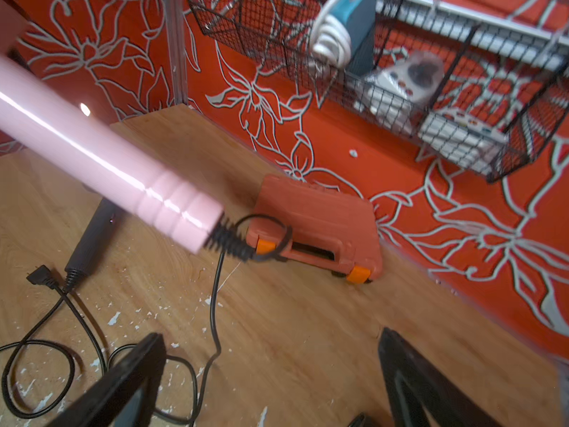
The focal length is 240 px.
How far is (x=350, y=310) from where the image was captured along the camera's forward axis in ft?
1.481

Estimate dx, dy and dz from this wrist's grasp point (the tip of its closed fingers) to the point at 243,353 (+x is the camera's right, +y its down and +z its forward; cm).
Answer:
(-5.9, 15.1, 27.1)

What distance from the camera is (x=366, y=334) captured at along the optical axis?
431mm

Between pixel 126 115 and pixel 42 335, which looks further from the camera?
pixel 126 115

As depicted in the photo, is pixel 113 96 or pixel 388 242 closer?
pixel 388 242

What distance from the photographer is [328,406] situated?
0.351 meters

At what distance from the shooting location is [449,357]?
43.9 centimetres

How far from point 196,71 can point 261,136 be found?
0.981ft

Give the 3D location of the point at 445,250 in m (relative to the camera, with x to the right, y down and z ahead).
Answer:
(0.346, 0.074, 0.535)

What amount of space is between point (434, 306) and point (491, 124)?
32.6 cm

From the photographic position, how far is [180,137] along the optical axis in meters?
0.679

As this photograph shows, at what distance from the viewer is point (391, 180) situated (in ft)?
1.759

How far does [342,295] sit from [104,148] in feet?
1.447

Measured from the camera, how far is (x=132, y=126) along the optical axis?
0.668 metres

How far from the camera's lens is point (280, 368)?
1.204 feet

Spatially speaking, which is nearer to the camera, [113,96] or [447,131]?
[447,131]

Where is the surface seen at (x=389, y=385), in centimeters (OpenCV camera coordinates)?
(3.9, 6.0, 9.3)

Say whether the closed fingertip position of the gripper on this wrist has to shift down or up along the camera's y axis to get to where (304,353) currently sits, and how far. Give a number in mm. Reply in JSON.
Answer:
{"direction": "down", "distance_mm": 159}

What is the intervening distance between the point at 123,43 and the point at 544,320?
1.128 meters

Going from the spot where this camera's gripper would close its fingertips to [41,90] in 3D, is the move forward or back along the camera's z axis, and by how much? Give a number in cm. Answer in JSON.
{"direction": "forward", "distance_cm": 2.6}

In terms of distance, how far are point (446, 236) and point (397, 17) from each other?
15.61 inches

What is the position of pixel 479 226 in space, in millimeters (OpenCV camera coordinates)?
(372, 23, 478)

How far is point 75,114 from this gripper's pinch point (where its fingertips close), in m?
0.150

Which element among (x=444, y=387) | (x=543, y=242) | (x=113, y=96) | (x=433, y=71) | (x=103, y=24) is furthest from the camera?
(x=113, y=96)

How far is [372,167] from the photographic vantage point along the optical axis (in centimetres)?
54.8

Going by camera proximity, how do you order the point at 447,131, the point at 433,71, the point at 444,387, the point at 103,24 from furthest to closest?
the point at 103,24 → the point at 433,71 → the point at 447,131 → the point at 444,387
